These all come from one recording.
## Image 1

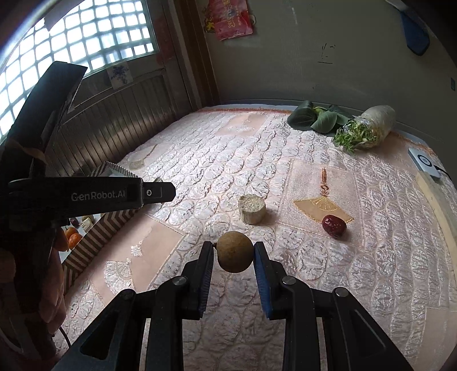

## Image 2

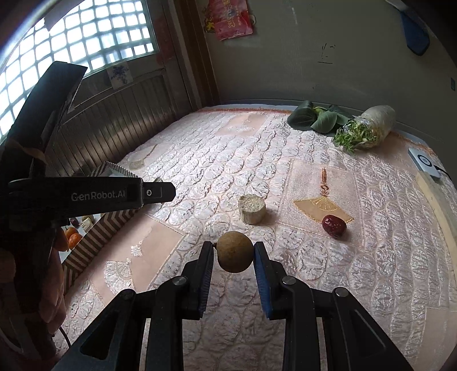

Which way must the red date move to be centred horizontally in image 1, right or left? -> Left.
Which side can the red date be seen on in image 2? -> Right.
